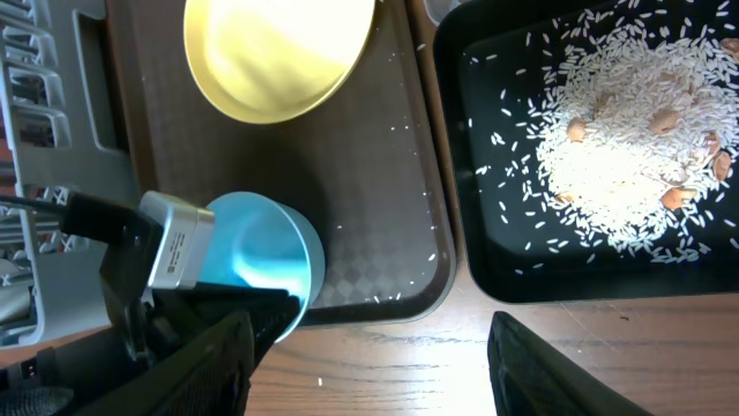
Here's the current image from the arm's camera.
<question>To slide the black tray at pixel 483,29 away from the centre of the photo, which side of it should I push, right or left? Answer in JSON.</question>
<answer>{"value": "left"}</answer>
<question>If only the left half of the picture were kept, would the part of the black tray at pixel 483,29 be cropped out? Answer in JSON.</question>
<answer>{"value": "yes"}</answer>
